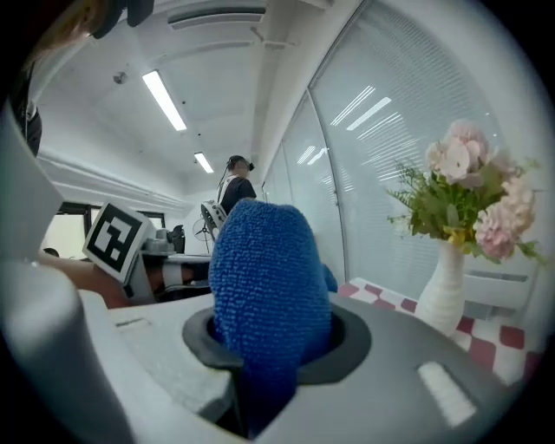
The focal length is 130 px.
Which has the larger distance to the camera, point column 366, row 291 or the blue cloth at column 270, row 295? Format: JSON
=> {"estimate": "point column 366, row 291"}
